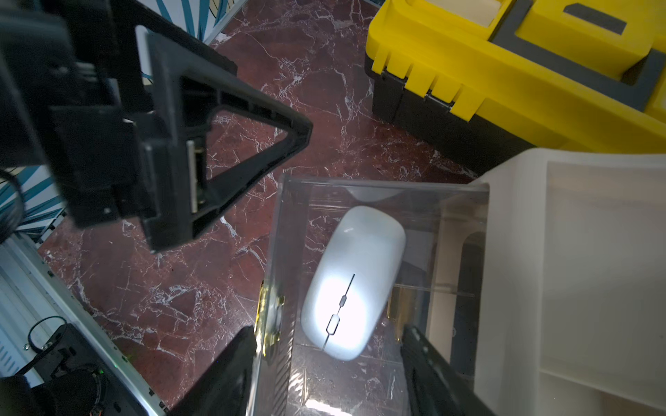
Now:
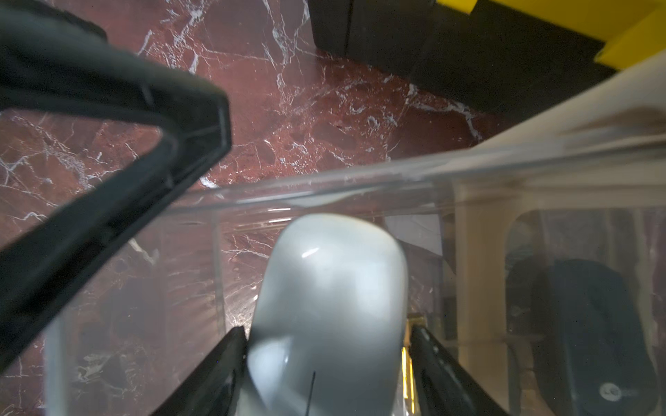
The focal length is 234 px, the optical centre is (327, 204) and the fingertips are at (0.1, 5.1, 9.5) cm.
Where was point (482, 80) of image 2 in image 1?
[487, 159]
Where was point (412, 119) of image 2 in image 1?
[433, 174]
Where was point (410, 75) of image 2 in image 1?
[435, 144]
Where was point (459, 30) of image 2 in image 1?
[464, 128]
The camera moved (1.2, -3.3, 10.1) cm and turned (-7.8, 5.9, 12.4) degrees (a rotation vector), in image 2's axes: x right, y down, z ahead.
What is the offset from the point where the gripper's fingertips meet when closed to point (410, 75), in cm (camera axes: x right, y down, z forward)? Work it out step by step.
Same point in image 1: (435, 144)
Lens distortion: small, but non-square pixels can throw off triangulation
Depth ~ 25.6 cm
Right of the camera ~ 9.1 cm
Down from the camera ~ -13.2 cm
From the fingertips = (right, down, depth) - fingertips = (9.1, -13.2, 25.6) - (0.1, 5.1, 9.5) = (9.0, -18.3, 16.1) cm
Is that point where the fingertips would close? no
